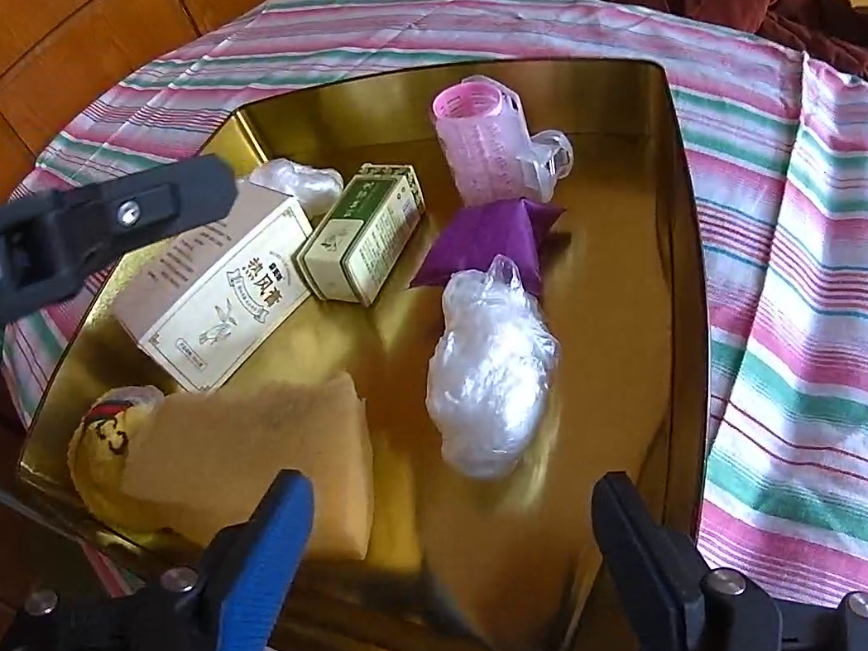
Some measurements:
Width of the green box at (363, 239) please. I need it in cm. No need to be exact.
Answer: 4 cm
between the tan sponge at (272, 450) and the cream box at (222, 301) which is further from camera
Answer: The cream box
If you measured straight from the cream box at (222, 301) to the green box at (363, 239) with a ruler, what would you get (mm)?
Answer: 70 mm
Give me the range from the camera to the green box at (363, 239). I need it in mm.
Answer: 225 mm
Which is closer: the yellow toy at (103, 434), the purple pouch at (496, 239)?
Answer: The yellow toy
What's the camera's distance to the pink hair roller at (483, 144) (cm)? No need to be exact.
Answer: 21 cm
